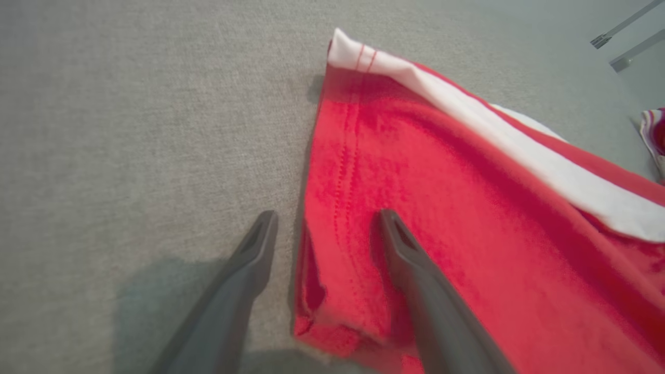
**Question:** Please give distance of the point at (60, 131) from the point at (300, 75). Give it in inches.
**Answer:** Around 4.0in.

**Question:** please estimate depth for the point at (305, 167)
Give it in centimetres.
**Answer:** The depth is 11.2cm.

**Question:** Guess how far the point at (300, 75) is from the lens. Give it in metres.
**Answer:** Its depth is about 0.133m.

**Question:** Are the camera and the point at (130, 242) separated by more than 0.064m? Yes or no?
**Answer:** Yes

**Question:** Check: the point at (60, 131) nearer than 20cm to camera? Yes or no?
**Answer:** Yes

